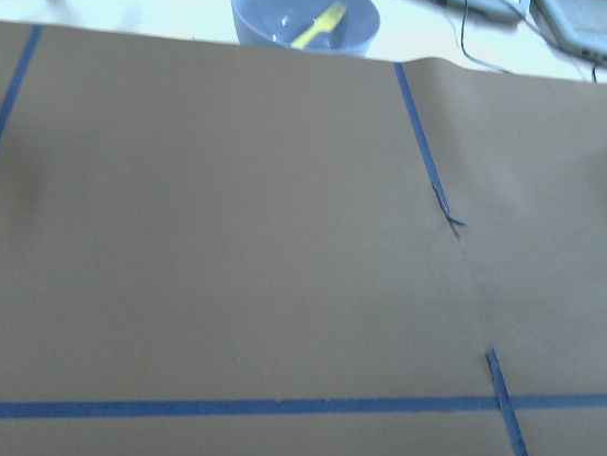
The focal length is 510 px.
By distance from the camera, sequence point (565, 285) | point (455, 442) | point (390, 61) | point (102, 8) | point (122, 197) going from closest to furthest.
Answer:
point (455, 442)
point (122, 197)
point (565, 285)
point (390, 61)
point (102, 8)

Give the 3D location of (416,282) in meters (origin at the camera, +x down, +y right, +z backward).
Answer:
(0.045, 0.093, -0.422)

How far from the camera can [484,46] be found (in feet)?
2.792

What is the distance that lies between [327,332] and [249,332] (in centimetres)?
5.8

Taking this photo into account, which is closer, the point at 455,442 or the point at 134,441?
the point at 134,441

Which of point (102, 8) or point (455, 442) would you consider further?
point (102, 8)

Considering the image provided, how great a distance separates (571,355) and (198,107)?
39.4 centimetres

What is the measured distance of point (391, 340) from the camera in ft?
1.268

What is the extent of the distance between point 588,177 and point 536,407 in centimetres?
28.3

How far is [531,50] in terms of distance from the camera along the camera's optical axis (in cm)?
86.9

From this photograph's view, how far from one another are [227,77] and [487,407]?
1.287 ft

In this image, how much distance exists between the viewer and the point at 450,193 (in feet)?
1.614

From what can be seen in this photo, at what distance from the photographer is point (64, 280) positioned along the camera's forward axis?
366 millimetres

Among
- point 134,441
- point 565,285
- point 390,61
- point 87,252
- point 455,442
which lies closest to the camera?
point 134,441

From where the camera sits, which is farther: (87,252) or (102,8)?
(102,8)

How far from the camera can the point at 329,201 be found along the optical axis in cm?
45.8

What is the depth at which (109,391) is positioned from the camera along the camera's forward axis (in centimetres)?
32.7

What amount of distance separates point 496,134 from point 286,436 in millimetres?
396

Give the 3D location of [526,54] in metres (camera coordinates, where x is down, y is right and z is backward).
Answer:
(-0.293, 0.375, -0.861)

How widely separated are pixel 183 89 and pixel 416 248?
0.911 feet

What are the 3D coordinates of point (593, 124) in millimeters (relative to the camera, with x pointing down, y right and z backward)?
(-122, 340, -602)

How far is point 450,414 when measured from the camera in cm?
36.0

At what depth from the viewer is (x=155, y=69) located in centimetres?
52.0
